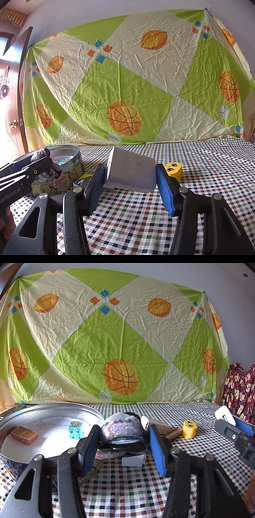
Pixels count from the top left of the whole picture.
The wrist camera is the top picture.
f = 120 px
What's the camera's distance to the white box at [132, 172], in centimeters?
10.3 cm
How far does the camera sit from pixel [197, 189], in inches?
7.7 in
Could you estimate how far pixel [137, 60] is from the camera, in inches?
19.0 in
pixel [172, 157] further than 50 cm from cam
no
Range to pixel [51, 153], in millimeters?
424 mm
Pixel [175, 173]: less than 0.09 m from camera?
no
